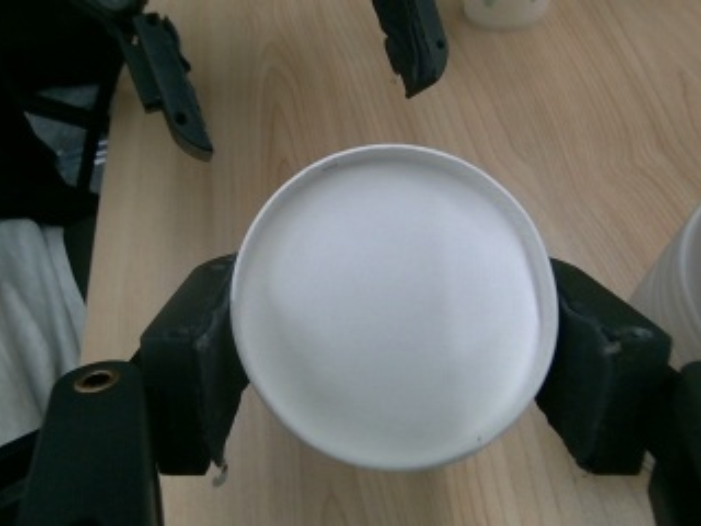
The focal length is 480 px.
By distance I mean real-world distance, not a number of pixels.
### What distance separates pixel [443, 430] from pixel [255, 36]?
13.9 inches

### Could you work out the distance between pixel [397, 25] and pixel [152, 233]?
7.4 inches

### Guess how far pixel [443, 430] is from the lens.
2.8 inches

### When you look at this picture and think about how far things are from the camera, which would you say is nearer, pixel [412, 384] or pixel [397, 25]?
Pixel [412, 384]

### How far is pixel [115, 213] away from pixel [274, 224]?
10.3 inches

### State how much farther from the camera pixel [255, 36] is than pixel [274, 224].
10.9 inches

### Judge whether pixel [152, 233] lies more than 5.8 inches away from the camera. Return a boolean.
True

